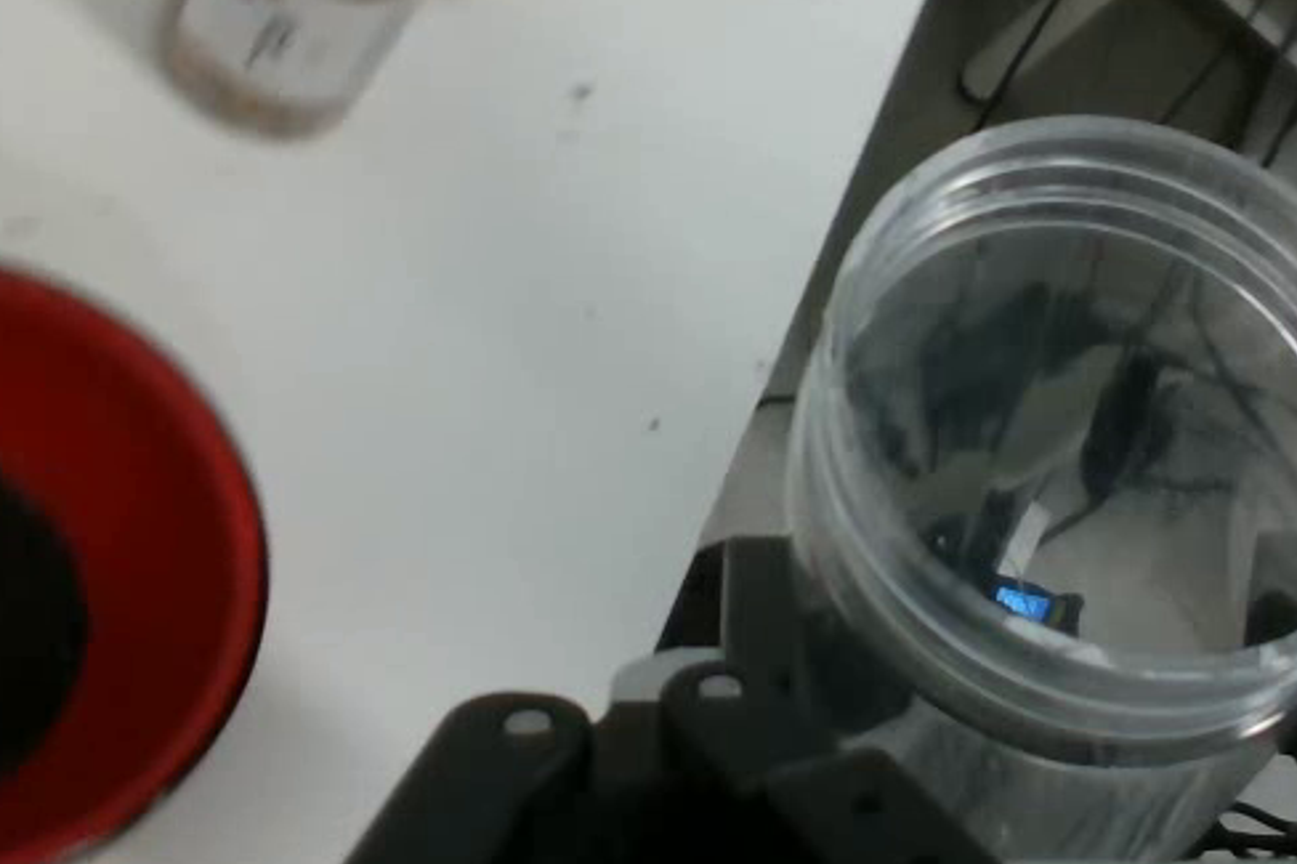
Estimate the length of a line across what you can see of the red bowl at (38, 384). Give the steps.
Actual span ≈ 12.9 cm
Edges: (93, 307), (93, 846)
Apparent span = 846 − 307 = 539 px
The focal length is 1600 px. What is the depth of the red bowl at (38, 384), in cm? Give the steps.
Depth = focal length × actual span ÷ apparent span = 1600 × 12.9 ÷ 539 = 38.3 cm
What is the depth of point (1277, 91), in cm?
161.2
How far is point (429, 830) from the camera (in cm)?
12.2
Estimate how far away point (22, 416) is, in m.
0.417
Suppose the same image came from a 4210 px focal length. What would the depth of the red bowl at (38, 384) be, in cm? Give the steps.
Depth = focal length × actual span ÷ apparent span = 4210 × 12.9 ÷ 539 = 100.8 cm
